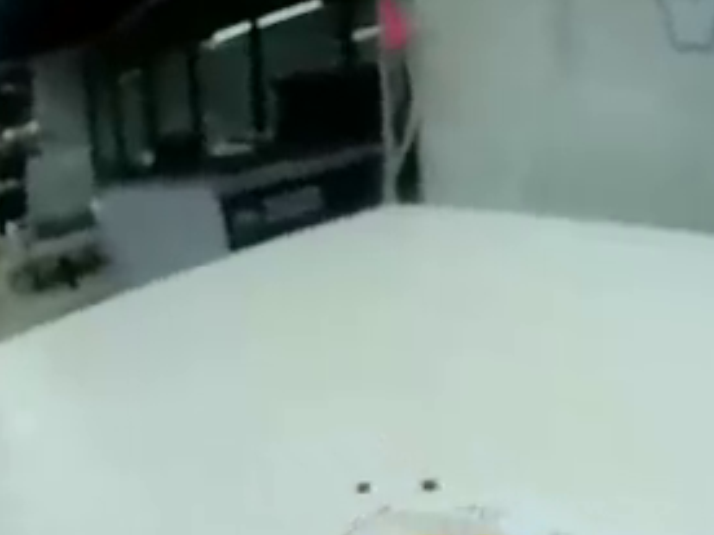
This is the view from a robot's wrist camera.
**Question:** Is the spot at pixel (410,91) farther from the camera than the spot at pixel (684,497), or is it the other way around?
**Answer:** spot at pixel (410,91)

**Question:** which is deeper the spot at pixel (309,184) or the spot at pixel (655,365)
**Answer:** spot at pixel (309,184)

**Question:** For the log: distance between the spot at pixel (461,500) and the spot at pixel (655,365), in meters? Leave out the unit.
**Answer:** 0.186

**Question:** Less than 0.8 m from the camera: is that where the spot at pixel (632,352) is? (yes/no)
**Answer:** Yes.

**Question:** From where the camera is, is the spot at pixel (208,14) the more distant one compared to the spot at pixel (461,500)? (yes/no)
**Answer:** Yes.

**Question:** how far the spot at pixel (684,497) from the spot at pixel (410,91)
Use meters. Leave out the unit.
**Answer:** 2.836

